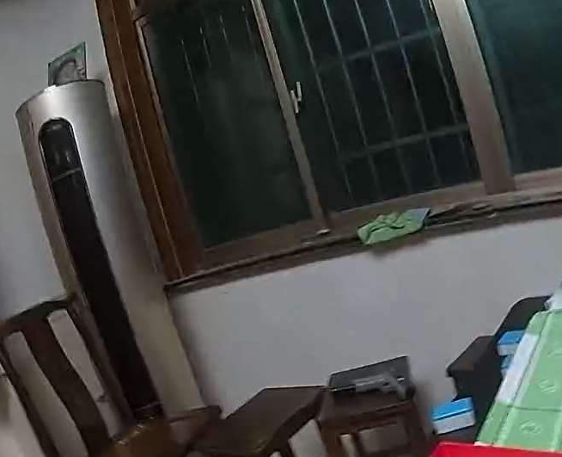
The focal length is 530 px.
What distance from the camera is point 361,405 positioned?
1279mm

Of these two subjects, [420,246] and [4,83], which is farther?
[4,83]

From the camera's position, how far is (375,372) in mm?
1446

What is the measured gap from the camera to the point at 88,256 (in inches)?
68.71

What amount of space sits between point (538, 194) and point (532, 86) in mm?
353

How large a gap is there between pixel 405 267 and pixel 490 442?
1.22 m

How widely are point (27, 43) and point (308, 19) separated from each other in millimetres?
1269

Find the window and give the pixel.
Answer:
[481,52]

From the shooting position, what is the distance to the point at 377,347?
1.69 metres

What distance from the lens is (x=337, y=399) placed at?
135.4cm

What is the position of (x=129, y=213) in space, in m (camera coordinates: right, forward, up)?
(-0.543, 1.866, 0.072)

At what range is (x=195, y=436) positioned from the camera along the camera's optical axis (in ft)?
4.70

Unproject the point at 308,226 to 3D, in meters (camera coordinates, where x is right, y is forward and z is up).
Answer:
(0.094, 1.879, 0.006)

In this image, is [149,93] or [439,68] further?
[149,93]

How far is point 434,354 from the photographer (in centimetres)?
158.8

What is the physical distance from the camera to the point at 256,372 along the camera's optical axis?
1.99 meters

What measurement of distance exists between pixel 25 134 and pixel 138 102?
1.607ft

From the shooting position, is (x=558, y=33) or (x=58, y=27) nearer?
(x=558, y=33)
